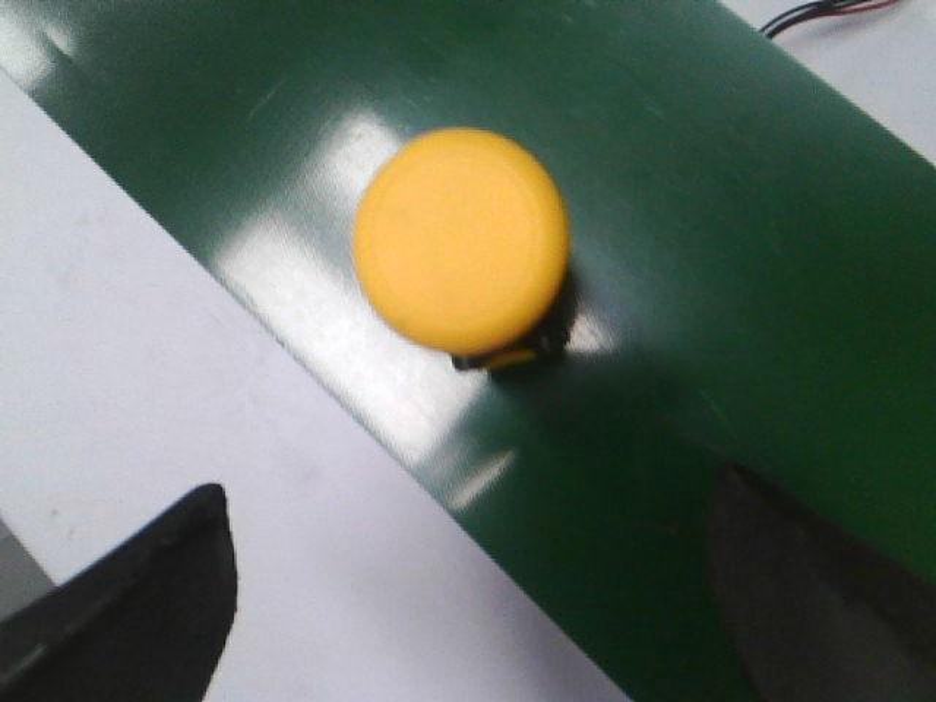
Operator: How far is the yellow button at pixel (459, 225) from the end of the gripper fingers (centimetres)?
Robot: 5.3 centimetres
